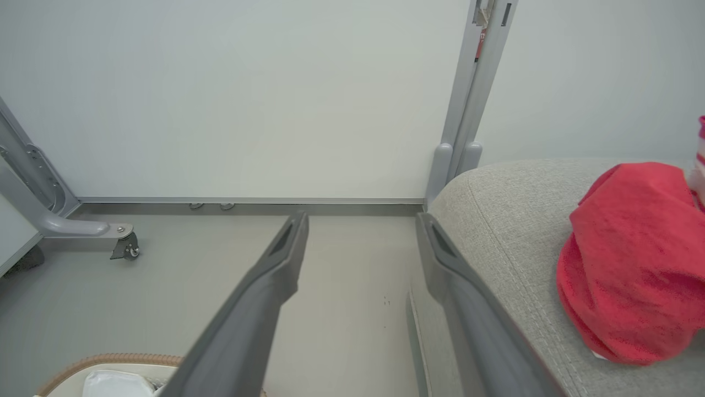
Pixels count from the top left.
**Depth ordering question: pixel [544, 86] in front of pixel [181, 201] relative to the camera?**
Yes.

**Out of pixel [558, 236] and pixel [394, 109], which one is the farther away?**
Pixel [394, 109].

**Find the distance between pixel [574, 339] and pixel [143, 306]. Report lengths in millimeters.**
697 mm.

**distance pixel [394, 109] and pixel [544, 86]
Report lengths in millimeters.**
299 mm.

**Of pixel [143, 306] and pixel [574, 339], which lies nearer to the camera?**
Pixel [574, 339].

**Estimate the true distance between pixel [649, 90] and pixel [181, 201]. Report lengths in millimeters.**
1091 mm.

